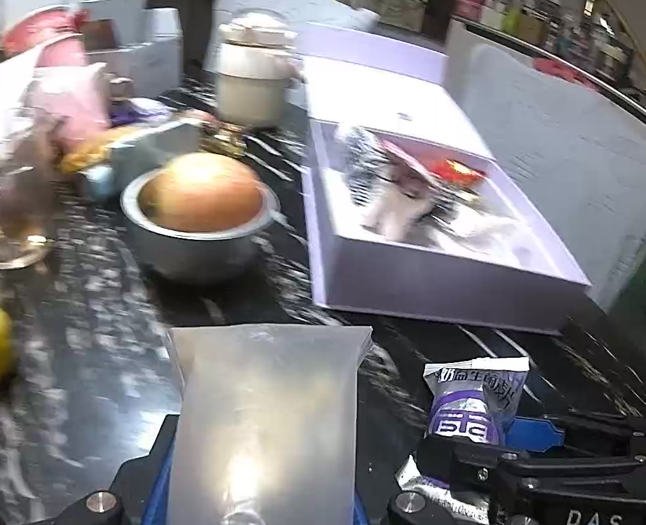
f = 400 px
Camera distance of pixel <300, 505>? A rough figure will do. Looks like 81 mm.
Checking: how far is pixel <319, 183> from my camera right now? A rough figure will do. I'd say 324 mm.
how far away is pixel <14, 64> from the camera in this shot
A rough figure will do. It's roughly 277 mm from the lens.
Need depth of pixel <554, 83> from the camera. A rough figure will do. The camera is 601 mm from pixel <554, 83>.
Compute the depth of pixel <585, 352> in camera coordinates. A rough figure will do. It's about 303 mm away.
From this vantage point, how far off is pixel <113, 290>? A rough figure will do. 245 mm, roughly.
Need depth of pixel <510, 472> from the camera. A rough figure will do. It's 119 mm away.
